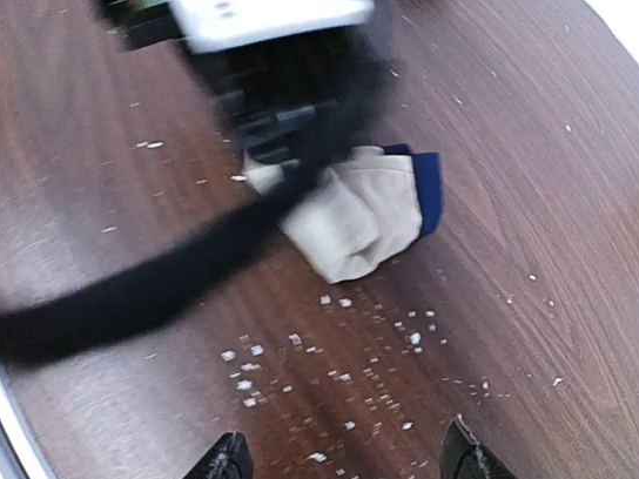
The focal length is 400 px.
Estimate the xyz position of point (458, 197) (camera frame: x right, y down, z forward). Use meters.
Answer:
(0.082, -0.025, 0.226)

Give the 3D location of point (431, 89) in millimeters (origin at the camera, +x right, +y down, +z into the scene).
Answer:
(76, -103, 252)

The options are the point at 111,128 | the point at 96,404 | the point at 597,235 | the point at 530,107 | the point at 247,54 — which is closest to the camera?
the point at 247,54

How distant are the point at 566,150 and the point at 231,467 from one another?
0.31 metres

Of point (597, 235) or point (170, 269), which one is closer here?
point (170, 269)

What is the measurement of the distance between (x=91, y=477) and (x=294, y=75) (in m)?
0.18

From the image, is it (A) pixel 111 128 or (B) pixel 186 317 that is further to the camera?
(A) pixel 111 128

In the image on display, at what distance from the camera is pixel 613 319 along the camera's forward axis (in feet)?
0.74

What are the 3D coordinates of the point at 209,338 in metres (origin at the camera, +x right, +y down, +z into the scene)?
(-0.050, 0.044, 0.171)

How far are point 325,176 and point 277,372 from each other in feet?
0.31

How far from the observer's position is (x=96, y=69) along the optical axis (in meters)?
0.20

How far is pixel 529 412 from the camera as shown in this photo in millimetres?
190

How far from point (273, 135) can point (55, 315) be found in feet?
0.50

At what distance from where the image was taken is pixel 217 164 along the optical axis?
0.20 meters

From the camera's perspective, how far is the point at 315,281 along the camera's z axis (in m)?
0.19

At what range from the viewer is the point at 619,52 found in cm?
37.4

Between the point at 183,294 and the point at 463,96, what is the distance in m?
0.22

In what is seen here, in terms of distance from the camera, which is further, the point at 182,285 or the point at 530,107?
the point at 530,107

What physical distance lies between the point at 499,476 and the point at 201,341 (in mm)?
138

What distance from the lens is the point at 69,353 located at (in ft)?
0.50

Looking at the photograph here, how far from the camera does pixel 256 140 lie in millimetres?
74

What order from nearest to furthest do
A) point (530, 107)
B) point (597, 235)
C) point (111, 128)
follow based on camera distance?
point (111, 128) → point (597, 235) → point (530, 107)

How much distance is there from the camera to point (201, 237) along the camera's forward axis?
18.6 cm
